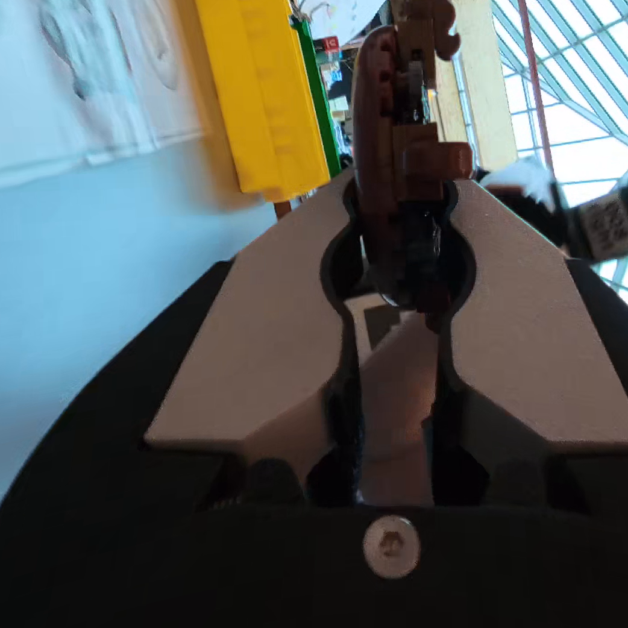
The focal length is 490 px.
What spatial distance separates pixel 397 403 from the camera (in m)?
0.38

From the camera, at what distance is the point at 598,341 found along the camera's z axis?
73 millimetres

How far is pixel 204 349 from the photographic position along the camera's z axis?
8.4 centimetres

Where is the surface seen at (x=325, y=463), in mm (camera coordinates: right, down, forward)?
(9, 62, 237)

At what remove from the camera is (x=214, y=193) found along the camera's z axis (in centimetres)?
48.9

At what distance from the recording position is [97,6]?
0.912ft

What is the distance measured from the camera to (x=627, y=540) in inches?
2.04

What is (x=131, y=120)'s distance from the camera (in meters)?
0.30

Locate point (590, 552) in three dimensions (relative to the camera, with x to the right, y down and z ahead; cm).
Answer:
(2.9, 2.4, 5.2)

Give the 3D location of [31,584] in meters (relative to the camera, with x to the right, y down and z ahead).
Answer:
(-0.028, 0.026, 0.065)

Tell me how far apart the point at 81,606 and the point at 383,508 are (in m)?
0.03

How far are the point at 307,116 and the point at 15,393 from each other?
17.81 inches

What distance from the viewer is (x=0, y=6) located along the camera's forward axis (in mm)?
210

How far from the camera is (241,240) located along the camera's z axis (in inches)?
22.17
